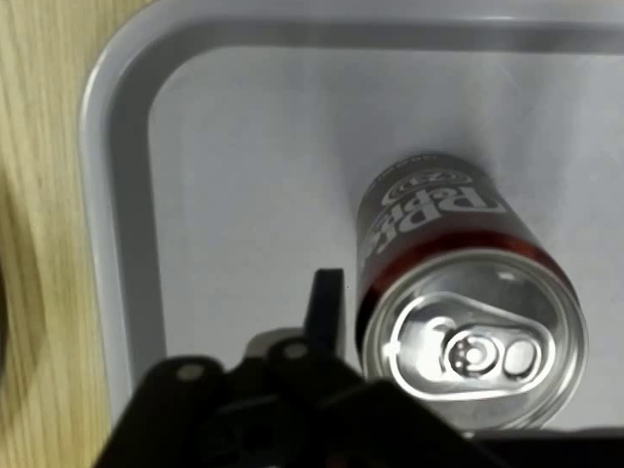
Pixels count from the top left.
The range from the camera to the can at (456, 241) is 144 mm.
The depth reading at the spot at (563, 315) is 142 mm.
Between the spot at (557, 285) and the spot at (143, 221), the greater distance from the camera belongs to the spot at (143, 221).
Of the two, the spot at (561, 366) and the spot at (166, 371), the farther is the spot at (561, 366).
